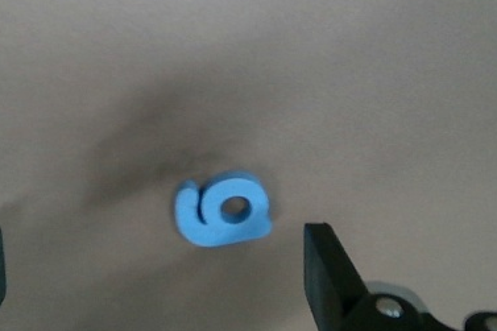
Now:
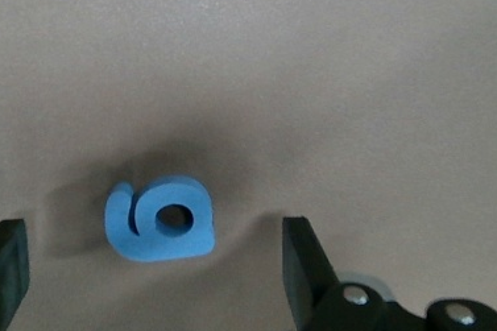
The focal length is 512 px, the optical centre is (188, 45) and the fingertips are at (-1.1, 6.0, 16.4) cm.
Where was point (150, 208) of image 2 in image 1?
[215, 201]
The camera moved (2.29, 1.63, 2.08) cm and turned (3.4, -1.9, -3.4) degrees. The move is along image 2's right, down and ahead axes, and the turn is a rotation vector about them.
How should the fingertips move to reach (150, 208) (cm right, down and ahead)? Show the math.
Match in image 1: (215, 201)
Lens distortion: small
Corrected for the turn = (215, 201) rotated by (-3.4, 1.9, 3.4) degrees = (222, 237)
Disparity in x = 222 - 150 = 72 px
Pixels from centre = 222 - 188 = 34 px
Depth = (focal length * move right - pixels from centre * move ahead) / disparity = (512 * 2.29 - 34 * 2.08) / 72 = (1172.48 - 70.72) / 72 = 1101.76 / 72 = 15.3 cm
Right of the camera = (x - centre x) * depth / focal length = (150 - 188) * 15.3 / 512 = -1.1 cm
Down from the camera = (y - centre y) * depth / focal length = (208 - 45) * 15.3 / 512 = 4.9 cm
Offset = (right, down, depth) - fingertips = (-1.1, 4.9, 15.3) - (-1.1, 6.0, 16.4) = (0.0, -1.1, -1.1) cm
Between the fingers? maybe
